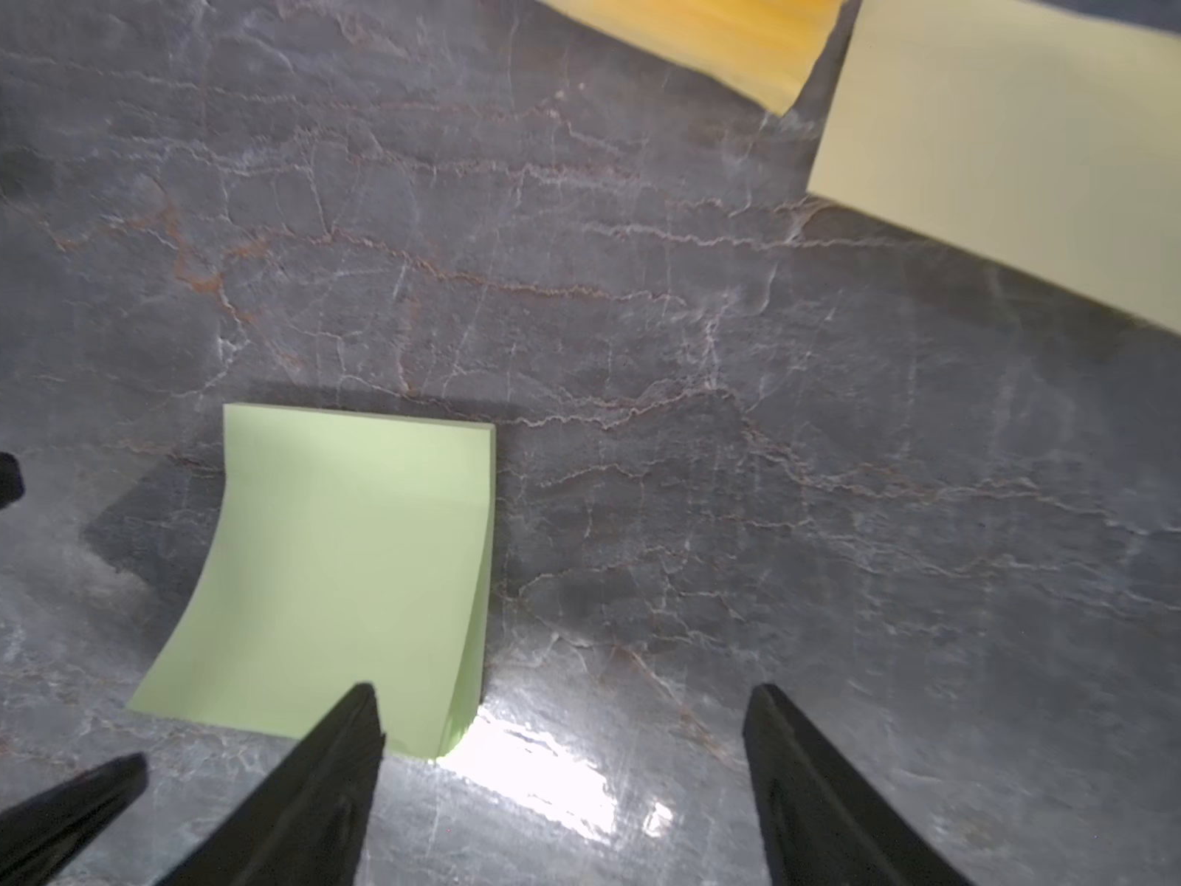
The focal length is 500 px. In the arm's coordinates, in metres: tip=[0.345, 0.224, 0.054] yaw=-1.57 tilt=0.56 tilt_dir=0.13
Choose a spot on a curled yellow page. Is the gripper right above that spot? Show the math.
Curled yellow page: pixel (1041, 134)
Where the gripper would land: (573, 643)
Offset right in the picture ≈ 0.121 m
Offset up in the picture ≈ 0.126 m
Picture right, in the arm's axes = (cos(yaw), sin(yaw)) = (cos(-1.57), sin(-1.57)) = (0.001, -1.000)
Picture up, in the arm's axes = (-sin(yaw), cos(yaw)) = (1.000, 0.001)
Move = offset right × picture right + offset up × picture up = 0.121 × (0.001, -1.000) + 0.126 × (1.000, 0.001) = (0.126, -0.121) m
New position = tip + move = (0.345, 0.224) + (0.126, -0.121) = (0.471, 0.103) m
Length of the move = √(0.126² + (-0.121)²) = 0.175 m
Lined up (within 0.02 m)? 0.175 ≥ 0.02, so no
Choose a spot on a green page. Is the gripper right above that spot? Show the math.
Green page: pixel (342, 588)
Where the gripper would land: (573, 643)
Offset right in the picture ≈ -0.066 m
Offset up in the picture ≈ 0.013 m
Picture right, in the arm's axes = (cos(yaw), sin(yaw)) = (cos(-1.57), sin(-1.57)) = (0.001, -1.000)
Picture up, in the arm's axes = (-sin(yaw), cos(yaw)) = (1.000, 0.001)
Move = offset right × picture right + offset up × picture up = -0.066 × (0.001, -1.000) + 0.013 × (1.000, 0.001) = (0.013, 0.066) m
New position = tip + move = (0.345, 0.224) + (0.013, 0.066) = (0.358, 0.290) m
Length of the move = √(0.013² + 0.066²) = 0.067 m
Lined up (within 0.02 m)? 0.067 ≥ 0.02, so no
